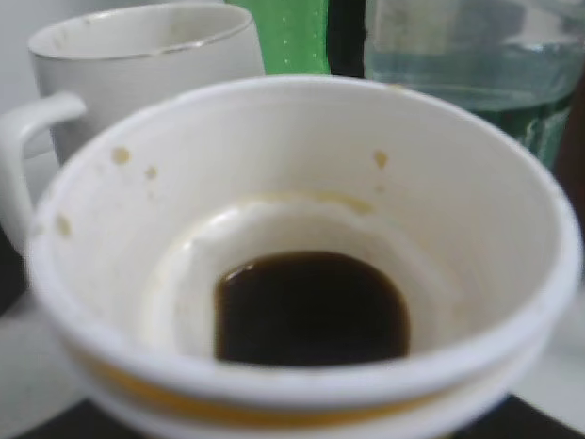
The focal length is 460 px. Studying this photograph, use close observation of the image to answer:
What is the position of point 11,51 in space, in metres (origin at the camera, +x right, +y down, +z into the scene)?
(-0.164, -0.098, 0.268)

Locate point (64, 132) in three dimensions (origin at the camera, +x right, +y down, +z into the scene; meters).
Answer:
(-0.075, -0.029, 0.153)

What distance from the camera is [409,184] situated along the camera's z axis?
0.319ft

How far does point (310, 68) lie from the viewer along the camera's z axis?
0.260m

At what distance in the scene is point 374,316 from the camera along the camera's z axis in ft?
0.334

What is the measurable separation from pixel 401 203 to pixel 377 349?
31mm

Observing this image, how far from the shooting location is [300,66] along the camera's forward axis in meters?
0.256

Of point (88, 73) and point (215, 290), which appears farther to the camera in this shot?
point (88, 73)

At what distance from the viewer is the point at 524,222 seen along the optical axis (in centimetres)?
8.1

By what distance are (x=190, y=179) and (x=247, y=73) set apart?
0.273ft

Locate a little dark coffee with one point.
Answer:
(309, 309)

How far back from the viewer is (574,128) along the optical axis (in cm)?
17.6

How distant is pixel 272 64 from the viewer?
24.9 centimetres

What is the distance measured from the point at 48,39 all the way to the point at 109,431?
0.522 ft

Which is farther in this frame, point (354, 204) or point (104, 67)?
point (104, 67)

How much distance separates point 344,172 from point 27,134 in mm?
97

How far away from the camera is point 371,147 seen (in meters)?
0.097

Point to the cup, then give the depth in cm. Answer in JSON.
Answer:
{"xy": [459, 182], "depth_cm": 9.1}

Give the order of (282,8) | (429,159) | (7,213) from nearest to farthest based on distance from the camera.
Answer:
(429,159), (7,213), (282,8)
